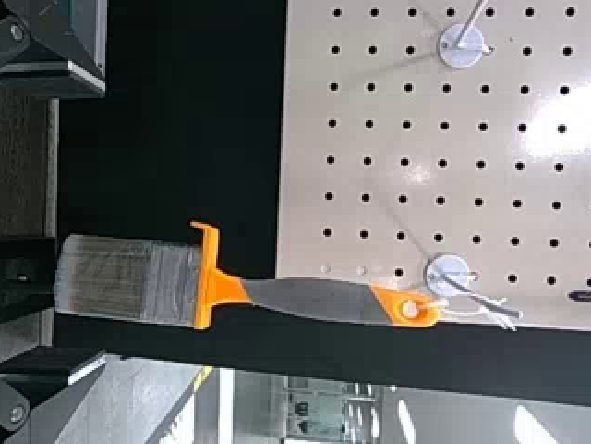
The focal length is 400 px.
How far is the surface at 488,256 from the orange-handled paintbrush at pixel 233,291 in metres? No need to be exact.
Close to 0.24m.

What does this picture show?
A paintbrush with an orange and grey handle is seen beside a pale pegboard, with dark gripper parts at the left edge.

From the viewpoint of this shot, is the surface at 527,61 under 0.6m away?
yes

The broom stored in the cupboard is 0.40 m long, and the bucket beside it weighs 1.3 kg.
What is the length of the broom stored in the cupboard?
The broom is 0.40 m long.

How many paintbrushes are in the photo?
One paintbrush

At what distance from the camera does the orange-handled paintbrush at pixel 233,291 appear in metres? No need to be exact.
Estimated at 0.26m.

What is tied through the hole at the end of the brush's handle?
A white string is tied through the hole in the handle.

